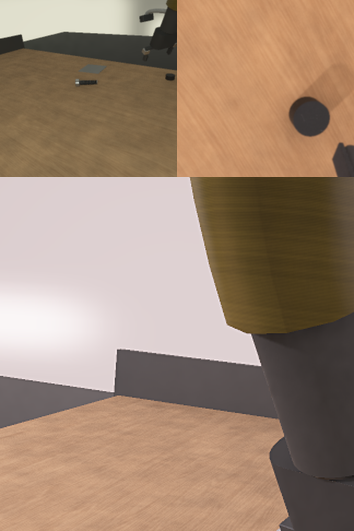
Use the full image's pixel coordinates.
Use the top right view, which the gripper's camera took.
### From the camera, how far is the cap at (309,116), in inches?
About 8.5 inches.

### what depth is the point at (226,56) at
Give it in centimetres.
Approximately 21.0 centimetres.

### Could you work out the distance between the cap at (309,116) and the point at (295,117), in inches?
approx 0.5 inches

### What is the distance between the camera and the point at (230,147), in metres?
It's about 0.229 metres away.

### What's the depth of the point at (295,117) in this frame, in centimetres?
Maybe 21.3 centimetres.

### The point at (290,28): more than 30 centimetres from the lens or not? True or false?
false

